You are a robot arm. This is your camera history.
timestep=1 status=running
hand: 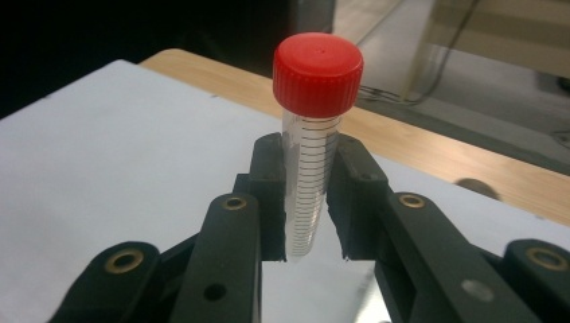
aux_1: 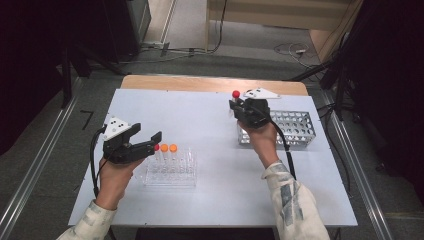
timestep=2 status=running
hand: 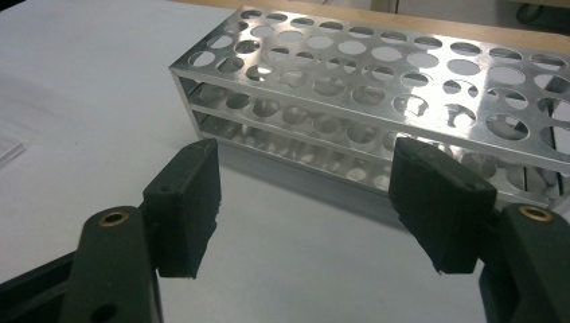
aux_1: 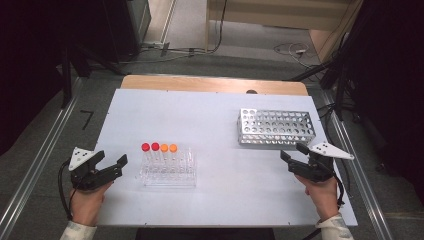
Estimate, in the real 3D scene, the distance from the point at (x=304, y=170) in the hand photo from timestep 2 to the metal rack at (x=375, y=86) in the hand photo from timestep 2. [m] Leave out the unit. 0.08
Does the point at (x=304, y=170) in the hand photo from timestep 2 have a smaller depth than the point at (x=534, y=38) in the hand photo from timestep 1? Yes
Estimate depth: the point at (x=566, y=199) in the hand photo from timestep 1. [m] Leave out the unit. 0.32
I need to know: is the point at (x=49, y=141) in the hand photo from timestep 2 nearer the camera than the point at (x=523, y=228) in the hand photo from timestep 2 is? No
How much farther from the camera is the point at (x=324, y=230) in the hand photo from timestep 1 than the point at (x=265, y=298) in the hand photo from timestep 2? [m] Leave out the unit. 0.10
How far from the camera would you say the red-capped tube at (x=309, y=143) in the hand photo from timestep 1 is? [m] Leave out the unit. 0.07
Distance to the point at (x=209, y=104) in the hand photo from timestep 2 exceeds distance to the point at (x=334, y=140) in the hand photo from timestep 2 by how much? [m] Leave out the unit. 0.03
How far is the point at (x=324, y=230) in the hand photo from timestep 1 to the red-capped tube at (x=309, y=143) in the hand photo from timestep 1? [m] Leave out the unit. 0.21
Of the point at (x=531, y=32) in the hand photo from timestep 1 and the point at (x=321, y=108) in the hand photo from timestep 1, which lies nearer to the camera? point at (x=321, y=108) in the hand photo from timestep 1
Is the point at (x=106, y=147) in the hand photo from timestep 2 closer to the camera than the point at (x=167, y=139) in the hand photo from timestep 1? Yes
